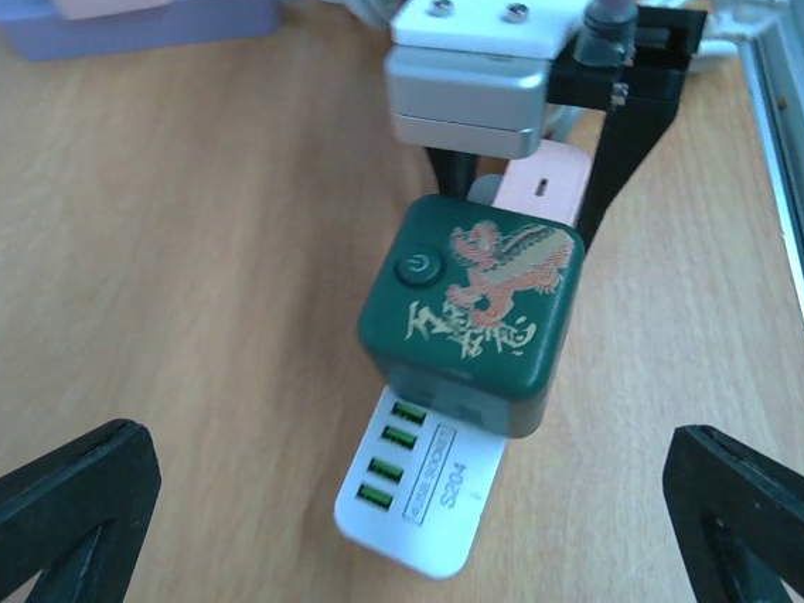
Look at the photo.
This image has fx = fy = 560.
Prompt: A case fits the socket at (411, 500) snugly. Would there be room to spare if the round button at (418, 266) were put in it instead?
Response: yes

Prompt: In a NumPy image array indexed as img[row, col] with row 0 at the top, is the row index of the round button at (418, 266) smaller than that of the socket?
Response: yes

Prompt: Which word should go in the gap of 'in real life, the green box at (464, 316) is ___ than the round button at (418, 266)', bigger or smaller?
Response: bigger

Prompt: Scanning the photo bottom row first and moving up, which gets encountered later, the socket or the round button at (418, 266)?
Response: the round button

